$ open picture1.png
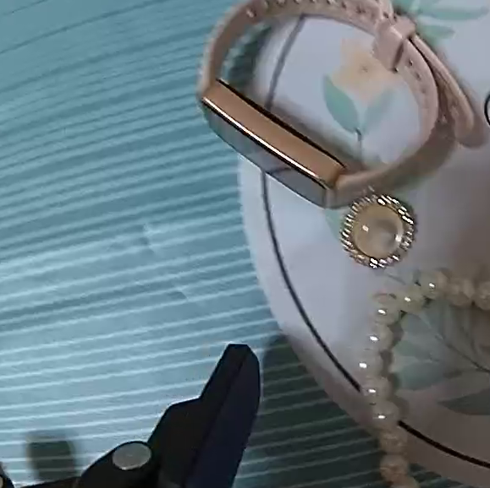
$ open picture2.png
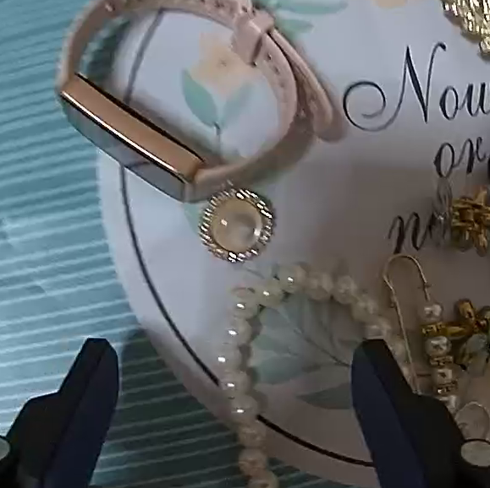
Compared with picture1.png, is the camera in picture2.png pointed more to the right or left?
right
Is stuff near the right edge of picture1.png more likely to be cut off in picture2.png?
no
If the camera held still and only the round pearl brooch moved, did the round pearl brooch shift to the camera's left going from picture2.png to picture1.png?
no
